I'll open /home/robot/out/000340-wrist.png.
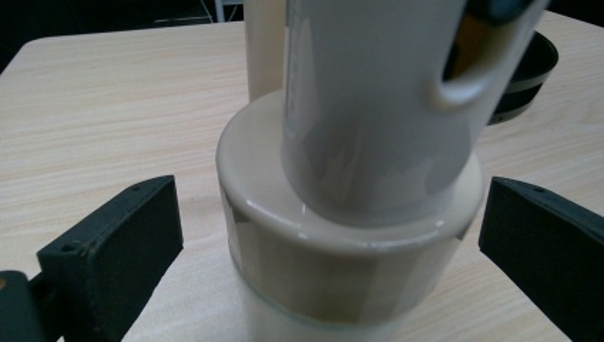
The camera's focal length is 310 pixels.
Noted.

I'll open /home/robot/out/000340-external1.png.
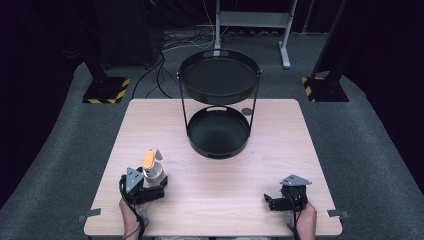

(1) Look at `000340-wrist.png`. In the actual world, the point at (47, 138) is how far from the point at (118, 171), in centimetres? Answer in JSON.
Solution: {"estimate_cm": 7.8}
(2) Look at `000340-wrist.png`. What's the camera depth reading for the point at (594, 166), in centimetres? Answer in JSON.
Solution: {"estimate_cm": 23.0}
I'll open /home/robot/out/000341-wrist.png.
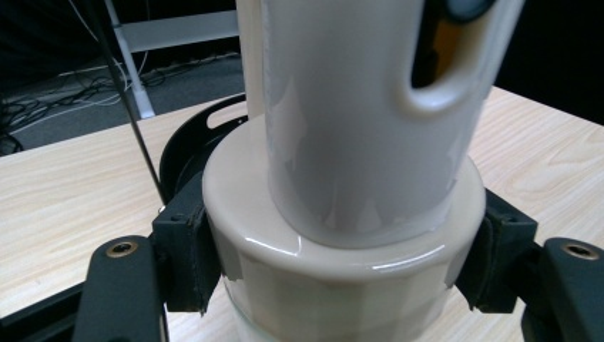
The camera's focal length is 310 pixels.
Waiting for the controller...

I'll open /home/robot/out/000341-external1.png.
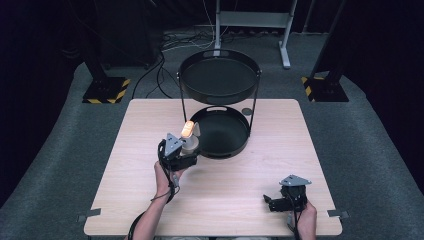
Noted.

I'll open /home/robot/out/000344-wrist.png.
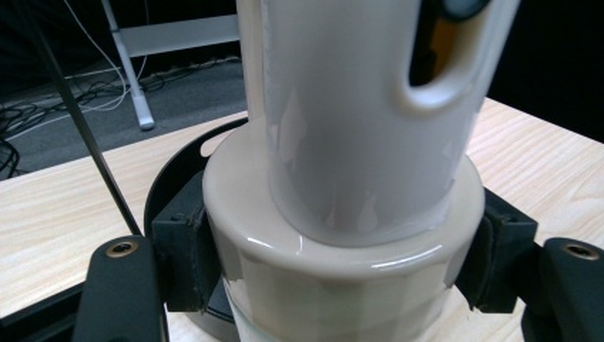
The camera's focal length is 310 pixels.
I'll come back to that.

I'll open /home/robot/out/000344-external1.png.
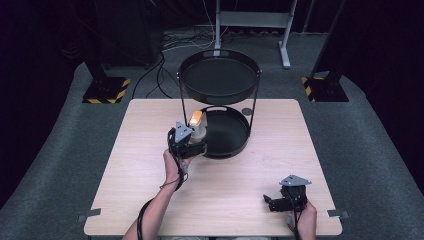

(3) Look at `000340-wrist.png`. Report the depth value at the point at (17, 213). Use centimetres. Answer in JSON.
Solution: {"estimate_cm": 18.3}
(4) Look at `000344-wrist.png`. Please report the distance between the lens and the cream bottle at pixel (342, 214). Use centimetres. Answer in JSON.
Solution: {"estimate_cm": 5.8}
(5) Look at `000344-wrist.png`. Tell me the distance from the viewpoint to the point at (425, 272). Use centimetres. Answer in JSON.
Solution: {"estimate_cm": 6.1}
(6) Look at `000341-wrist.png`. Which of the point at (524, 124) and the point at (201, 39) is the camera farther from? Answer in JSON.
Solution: {"estimate": "point at (201, 39)"}
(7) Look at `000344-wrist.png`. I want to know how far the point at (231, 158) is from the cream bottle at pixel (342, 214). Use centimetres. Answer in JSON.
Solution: {"estimate_cm": 3.7}
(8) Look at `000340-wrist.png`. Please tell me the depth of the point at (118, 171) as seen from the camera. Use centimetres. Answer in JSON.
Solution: {"estimate_cm": 21.1}
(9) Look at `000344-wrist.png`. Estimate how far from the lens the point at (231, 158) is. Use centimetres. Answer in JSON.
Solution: {"estimate_cm": 8.2}
